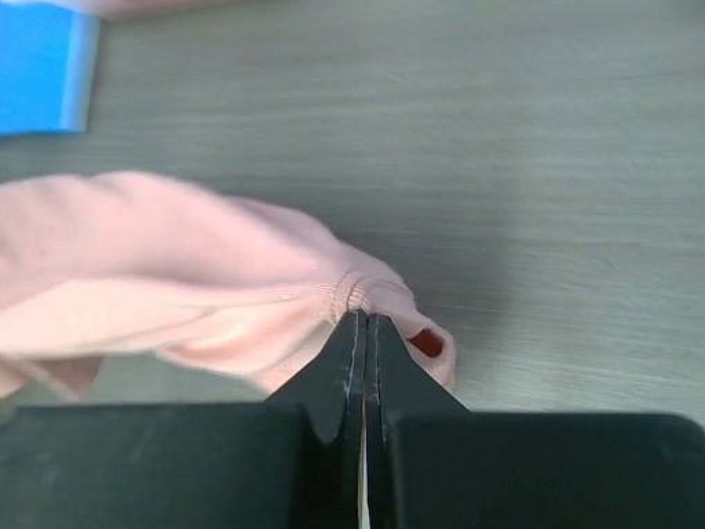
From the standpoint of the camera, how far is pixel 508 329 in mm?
368

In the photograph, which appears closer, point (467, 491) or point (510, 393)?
point (467, 491)

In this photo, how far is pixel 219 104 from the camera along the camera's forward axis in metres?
0.52

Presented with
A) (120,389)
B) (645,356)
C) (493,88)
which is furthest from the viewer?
(120,389)

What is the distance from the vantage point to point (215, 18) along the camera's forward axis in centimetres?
54.1

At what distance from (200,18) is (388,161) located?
0.28 metres

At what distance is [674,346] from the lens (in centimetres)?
32.1

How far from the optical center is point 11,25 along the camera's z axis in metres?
0.70

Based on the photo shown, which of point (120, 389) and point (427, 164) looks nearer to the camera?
point (427, 164)

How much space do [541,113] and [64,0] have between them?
0.50 meters

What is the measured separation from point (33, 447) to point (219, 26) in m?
0.57

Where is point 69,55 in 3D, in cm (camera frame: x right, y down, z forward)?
(-31.8, -23.5, 61.5)

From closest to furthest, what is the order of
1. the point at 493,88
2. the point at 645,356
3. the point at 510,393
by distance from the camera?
the point at 645,356 < the point at 510,393 < the point at 493,88

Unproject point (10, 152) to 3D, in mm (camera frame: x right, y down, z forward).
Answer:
(-417, -137, 670)

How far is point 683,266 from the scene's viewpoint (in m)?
0.32

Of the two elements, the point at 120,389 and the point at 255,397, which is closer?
the point at 255,397

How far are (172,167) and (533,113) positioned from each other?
0.35m

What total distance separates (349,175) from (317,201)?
35 mm

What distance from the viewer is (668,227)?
0.33 m

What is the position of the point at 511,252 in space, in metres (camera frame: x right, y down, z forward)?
(0.112, -0.008, 0.374)

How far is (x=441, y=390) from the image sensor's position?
3.58 inches

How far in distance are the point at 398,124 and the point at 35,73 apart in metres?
0.48

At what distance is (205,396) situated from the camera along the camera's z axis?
481 mm
